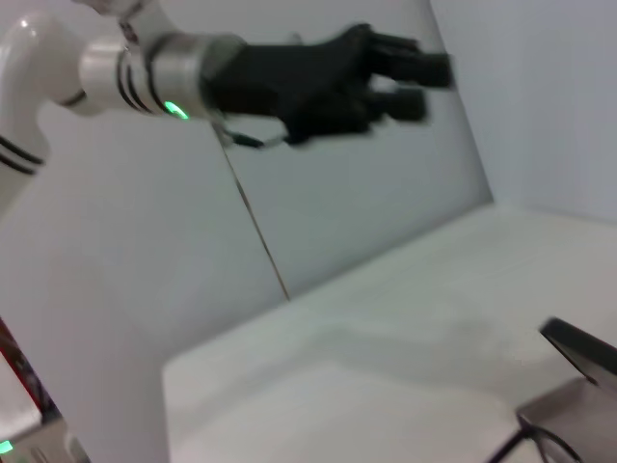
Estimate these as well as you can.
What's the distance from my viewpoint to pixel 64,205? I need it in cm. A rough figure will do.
It's about 86 centimetres away.
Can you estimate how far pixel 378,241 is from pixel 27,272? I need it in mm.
Roughly 548 millimetres in a straight line.
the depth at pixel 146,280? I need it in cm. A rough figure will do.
That's 91 centimetres.
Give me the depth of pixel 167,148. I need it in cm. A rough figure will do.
Roughly 88 centimetres.
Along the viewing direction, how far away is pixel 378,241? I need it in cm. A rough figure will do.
100 centimetres.
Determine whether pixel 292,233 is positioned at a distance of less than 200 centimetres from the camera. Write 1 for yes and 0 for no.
1
